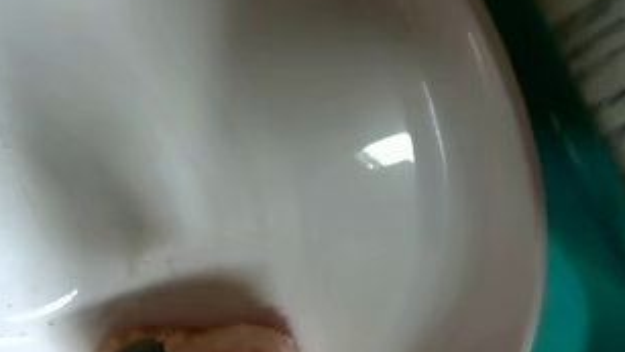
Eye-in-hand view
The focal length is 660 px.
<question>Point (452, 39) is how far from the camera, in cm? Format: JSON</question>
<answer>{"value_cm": 8.2}</answer>
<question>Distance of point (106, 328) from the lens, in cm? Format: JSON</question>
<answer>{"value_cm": 12.9}</answer>
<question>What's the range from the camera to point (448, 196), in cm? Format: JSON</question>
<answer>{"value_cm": 9.8}</answer>
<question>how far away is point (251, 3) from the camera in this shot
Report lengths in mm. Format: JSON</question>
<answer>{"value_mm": 87}</answer>
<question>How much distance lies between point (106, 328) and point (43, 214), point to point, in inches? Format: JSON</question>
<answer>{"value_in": 1.0}</answer>
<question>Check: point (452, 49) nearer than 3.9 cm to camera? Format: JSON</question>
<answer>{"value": false}</answer>
